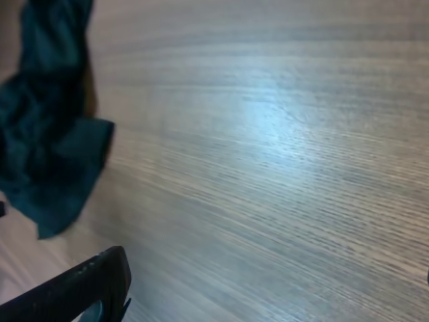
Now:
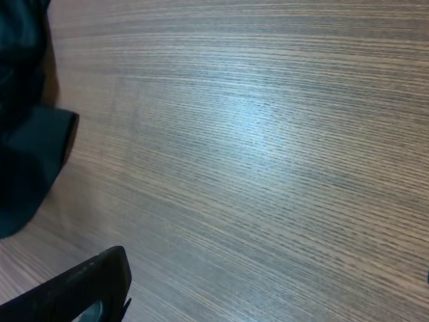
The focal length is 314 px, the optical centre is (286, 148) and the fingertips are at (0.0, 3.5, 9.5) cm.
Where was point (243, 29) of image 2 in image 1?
[257, 39]
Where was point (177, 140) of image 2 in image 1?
[201, 143]
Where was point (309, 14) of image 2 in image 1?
[317, 23]
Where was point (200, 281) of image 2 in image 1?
[225, 272]
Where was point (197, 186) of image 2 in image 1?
[219, 184]
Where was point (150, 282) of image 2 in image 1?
[181, 274]
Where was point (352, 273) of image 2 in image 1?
[362, 260]
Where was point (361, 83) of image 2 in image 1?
[367, 84]
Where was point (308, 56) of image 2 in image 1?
[317, 61]
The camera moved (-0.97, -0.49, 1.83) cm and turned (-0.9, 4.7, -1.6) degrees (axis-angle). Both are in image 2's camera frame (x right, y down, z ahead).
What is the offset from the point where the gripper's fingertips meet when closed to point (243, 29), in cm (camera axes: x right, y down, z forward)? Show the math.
Same point in image 1: (257, 39)
Lens distortion: small
Corrected for the turn = (257, 39) rotated by (0.9, -4.7, 1.6) degrees = (234, 31)
Disparity in x = 234 - 243 = -9 px, too small to triangulate
Depth ≈ 25.5 cm
Right of the camera = (x - centre x) * depth / focal length = (243 - 286) * 25.5 / 314 = -3.5 cm
Down from the camera = (y - centre y) * depth / focal length = (29 - 148) * 25.5 / 314 = -9.7 cm
Offset = (right, down, depth) - fingertips = (-3.5, -9.7, 25.5) - (0.0, 3.5, 9.5) = (-3.5, -13.2, 16.0) cm
Between the fingers? no
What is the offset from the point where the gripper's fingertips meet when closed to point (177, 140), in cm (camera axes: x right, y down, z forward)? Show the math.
Same point in image 1: (201, 143)
Lens distortion: small
Corrected for the turn = (201, 143) rotated by (0.9, -4.7, 1.6) degrees = (173, 135)
Disparity in y = 135 - 140 = -5 px, too small to triangulate
Depth ≈ 27.3 cm
Right of the camera = (x - centre x) * depth / focal length = (177 - 286) * 27.3 / 314 = -9.5 cm
Down from the camera = (y - centre y) * depth / focal length = (140 - 148) * 27.3 / 314 = -0.7 cm
Offset = (right, down, depth) - fingertips = (-9.5, -0.7, 27.3) - (0.0, 3.5, 9.5) = (-9.5, -4.2, 17.8) cm
Between the fingers? no
